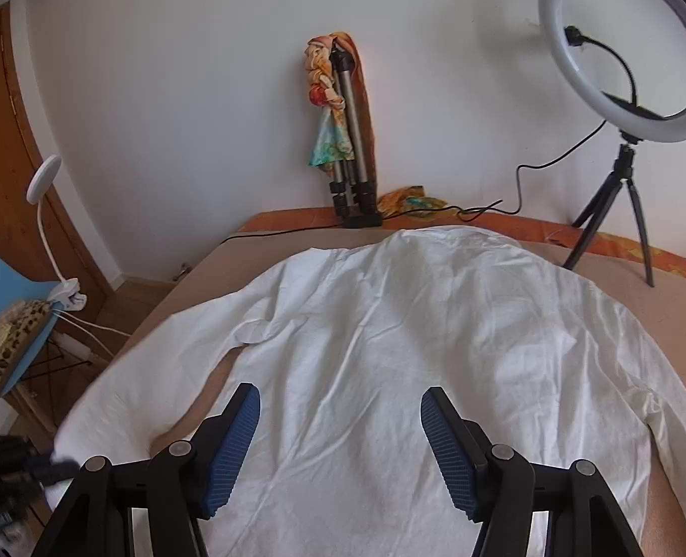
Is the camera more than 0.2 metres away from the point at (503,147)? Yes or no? Yes
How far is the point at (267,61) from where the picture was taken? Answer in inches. Approximately 18.3 inches
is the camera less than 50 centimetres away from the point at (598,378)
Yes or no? Yes
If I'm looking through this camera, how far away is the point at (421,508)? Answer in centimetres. Approximately 17.2 centimetres
